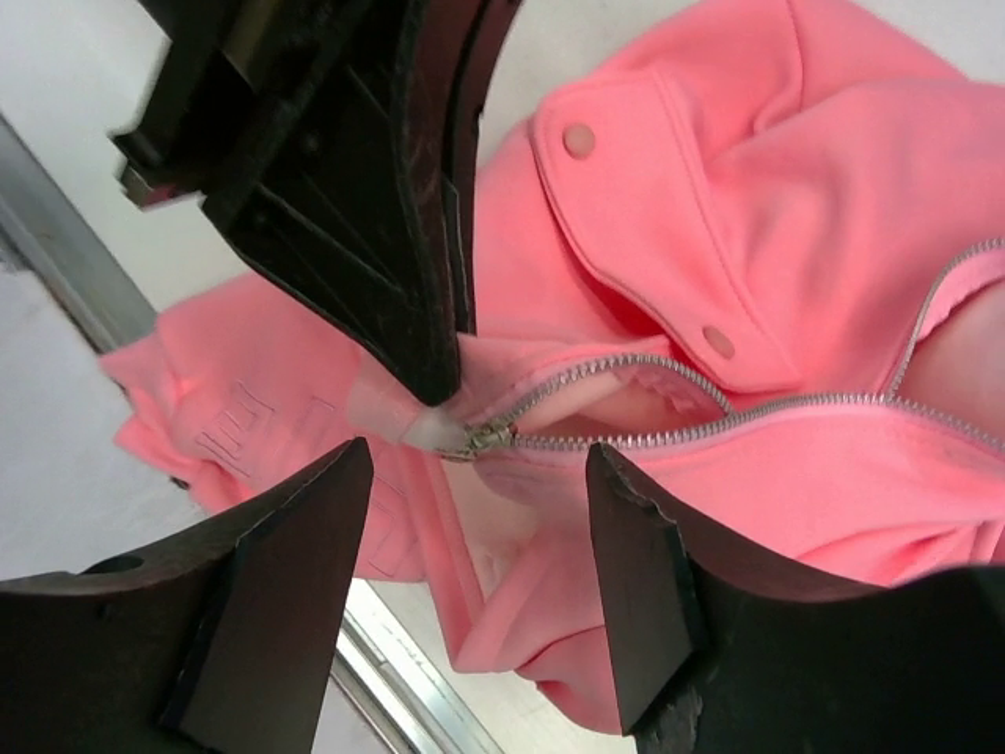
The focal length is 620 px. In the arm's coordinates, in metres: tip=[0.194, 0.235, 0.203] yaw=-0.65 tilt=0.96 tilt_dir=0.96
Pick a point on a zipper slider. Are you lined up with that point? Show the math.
Zipper slider: at (493, 435)
Where the gripper would land if lowered straight down: (488, 450)
Gap right in the picture ~ 0.001 m
Gap up in the picture ~ 0.005 m
Picture right, in the arm's axes = (cos(yaw), sin(yaw)) = (cos(-0.65), sin(-0.65)) = (0.796, -0.605)
Picture up, in the arm's axes = (-sin(yaw), cos(yaw)) = (0.605, 0.796)
Move = gap right * picture right + gap up * picture up = 0.001 * (0.796, -0.605) + 0.005 * (0.605, 0.796) = (0.004, 0.003) m
New position = tip + move = (0.194, 0.235) + (0.004, 0.003) = (0.198, 0.238) m
Length of the move = sqrt(0.004**2 + 0.003**2) = 0.005 m
Lined up (within 0.02 m)? 0.005 < 0.02, so yes
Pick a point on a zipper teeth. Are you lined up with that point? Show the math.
Zipper teeth: at (905, 362)
Where the gripper would land if lowered straight down: (488, 450)
Gap right in the picture ~ 0.151 m
Gap up in the picture ~ 0.033 m
Picture right, in the arm's axes = (cos(yaw), sin(yaw)) = (cos(-0.65), sin(-0.65)) = (0.796, -0.605)
Picture up, in the arm's axes = (-sin(yaw), cos(yaw)) = (0.605, 0.796)
Move = gap right * picture right + gap up * picture up = 0.151 * (0.796, -0.605) + 0.033 * (0.605, 0.796) = (0.140, -0.065) m
New position = tip + move = (0.194, 0.235) + (0.140, -0.065) = (0.334, 0.170) m
Length of the move = sqrt(0.140**2 + (-0.065)**2) = 0.154 m
Lined up (within 0.02 m)? 0.154 >= 0.02, so no
